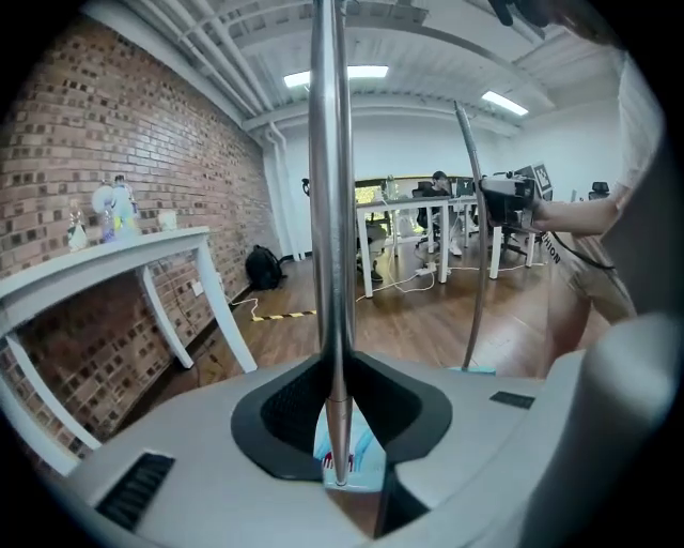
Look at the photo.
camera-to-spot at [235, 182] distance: 1.67 m
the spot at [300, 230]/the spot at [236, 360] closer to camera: The spot at [236, 360]
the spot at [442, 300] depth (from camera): 1.11 m
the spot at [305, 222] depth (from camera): 2.90 m
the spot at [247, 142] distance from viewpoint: 1.95 m
